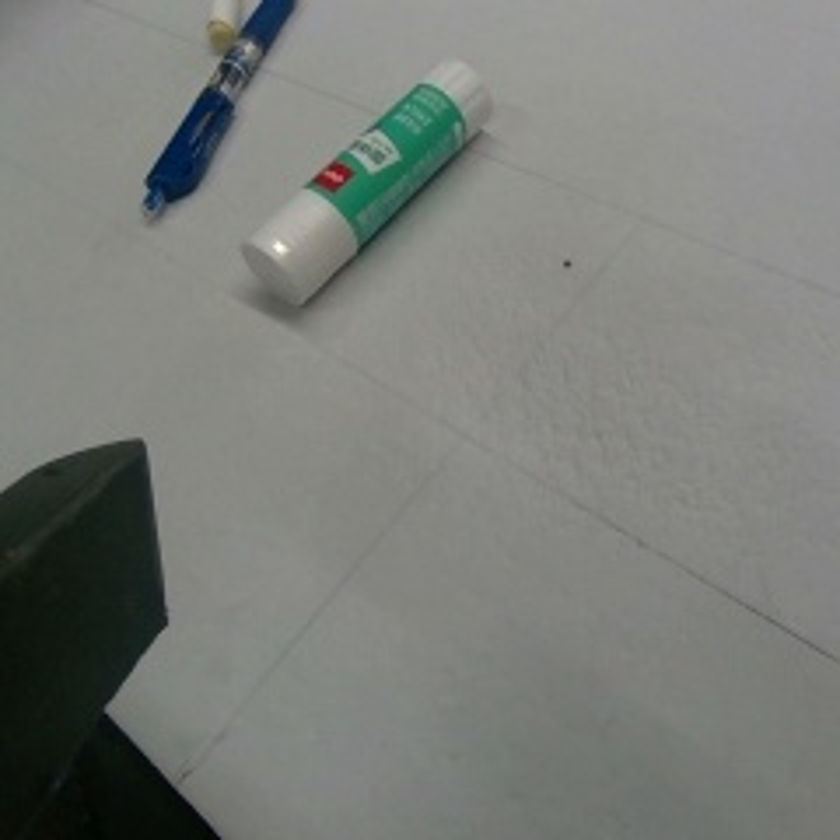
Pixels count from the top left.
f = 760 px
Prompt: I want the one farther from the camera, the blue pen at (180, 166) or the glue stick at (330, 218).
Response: The blue pen, I'd say.

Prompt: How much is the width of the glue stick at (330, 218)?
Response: Maybe 2.4 cm.

